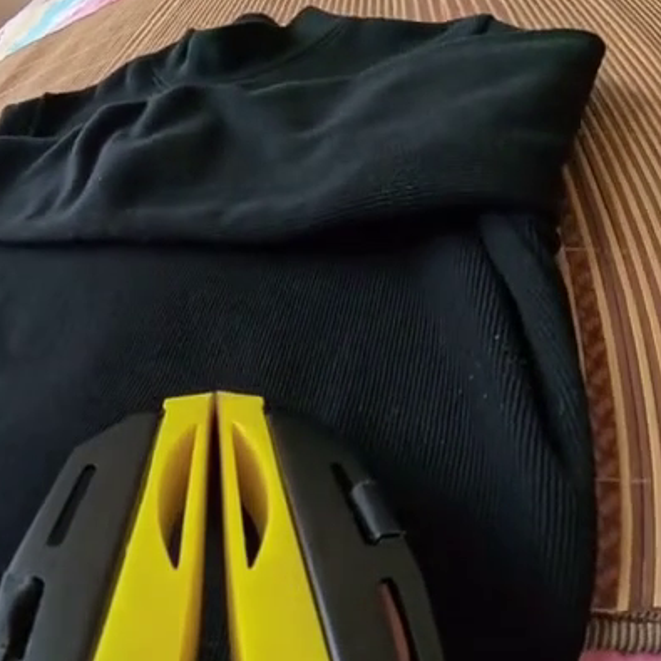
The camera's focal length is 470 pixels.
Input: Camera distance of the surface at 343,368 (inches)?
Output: 7.3 in
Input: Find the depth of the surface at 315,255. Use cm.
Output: 22.3 cm
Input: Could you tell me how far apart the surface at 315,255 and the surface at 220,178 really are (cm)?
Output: 8.8 cm
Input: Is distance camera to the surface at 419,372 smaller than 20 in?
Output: Yep
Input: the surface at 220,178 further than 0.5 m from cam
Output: Nope
